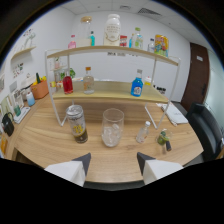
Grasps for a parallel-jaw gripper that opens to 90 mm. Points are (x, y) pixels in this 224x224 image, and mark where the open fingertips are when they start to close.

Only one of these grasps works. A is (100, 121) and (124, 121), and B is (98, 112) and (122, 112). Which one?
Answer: A

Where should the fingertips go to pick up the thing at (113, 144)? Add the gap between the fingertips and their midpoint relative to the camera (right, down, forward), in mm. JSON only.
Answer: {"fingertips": [[99, 121], [126, 123]], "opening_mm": 84, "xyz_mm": [4, 30, 268]}

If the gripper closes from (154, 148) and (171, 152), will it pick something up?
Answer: No

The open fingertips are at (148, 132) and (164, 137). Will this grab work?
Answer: No

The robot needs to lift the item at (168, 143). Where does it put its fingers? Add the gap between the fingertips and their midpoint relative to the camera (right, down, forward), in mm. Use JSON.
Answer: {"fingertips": [[155, 136], [171, 142]], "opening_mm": 87, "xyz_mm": [225, 117, 318]}

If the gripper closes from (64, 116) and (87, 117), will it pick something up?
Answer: Yes

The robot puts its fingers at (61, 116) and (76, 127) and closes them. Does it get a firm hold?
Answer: No

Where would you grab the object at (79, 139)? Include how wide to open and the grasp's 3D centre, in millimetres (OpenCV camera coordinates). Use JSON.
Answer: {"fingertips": [[64, 119], [86, 114]], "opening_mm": 75, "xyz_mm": [-114, 14, 257]}

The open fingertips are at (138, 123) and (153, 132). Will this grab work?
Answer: No

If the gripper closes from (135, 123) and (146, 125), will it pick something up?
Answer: No

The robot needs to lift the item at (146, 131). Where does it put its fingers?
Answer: [[139, 128], [150, 130]]

